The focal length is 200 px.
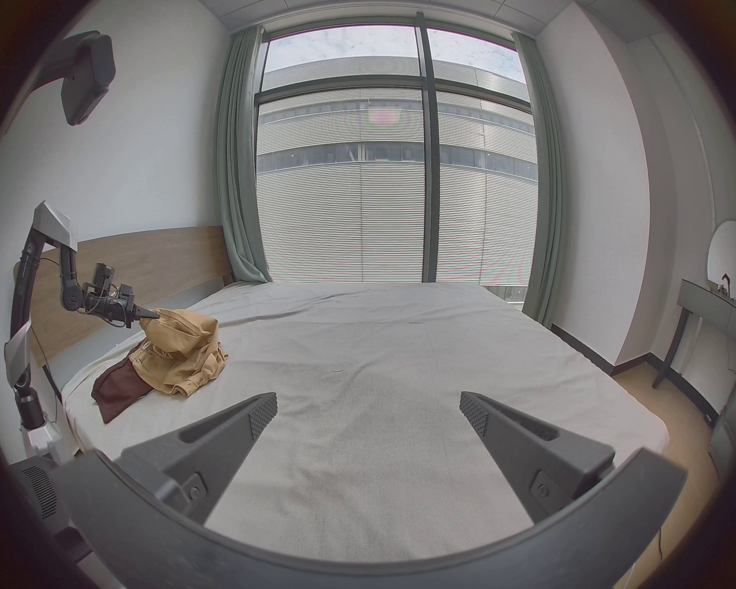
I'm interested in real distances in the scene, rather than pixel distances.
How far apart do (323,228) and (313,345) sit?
106.2 centimetres

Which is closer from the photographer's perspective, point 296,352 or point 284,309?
point 296,352

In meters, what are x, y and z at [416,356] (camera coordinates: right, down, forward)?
(0.146, 0.187, 0.577)

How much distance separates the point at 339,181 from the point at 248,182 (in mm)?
686

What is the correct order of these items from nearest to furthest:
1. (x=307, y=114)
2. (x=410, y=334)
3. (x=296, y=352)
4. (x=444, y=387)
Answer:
(x=444, y=387) < (x=296, y=352) < (x=410, y=334) < (x=307, y=114)

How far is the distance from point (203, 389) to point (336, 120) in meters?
1.798

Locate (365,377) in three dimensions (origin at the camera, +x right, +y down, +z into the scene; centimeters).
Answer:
(-0.5, 21.4, 49.1)

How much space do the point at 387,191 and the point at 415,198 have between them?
0.219 meters

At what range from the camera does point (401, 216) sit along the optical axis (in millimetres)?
1435

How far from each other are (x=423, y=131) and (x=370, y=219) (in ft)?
2.730

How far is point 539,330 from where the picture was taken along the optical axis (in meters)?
0.674

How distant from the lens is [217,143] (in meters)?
1.073

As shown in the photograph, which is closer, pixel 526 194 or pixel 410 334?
pixel 410 334

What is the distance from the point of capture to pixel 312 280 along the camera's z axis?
1564 millimetres

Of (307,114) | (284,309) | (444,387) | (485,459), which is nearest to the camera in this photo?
(485,459)

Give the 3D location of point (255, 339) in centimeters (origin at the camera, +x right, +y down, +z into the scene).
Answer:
(-41.7, 16.6, 66.7)

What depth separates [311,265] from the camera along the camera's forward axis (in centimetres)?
152.6

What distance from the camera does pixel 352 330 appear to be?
0.746 meters

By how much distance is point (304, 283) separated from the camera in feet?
4.777

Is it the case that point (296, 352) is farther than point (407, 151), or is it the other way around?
point (407, 151)

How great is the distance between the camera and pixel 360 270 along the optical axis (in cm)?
155.0

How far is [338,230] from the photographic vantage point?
1455 millimetres

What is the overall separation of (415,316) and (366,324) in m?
0.222
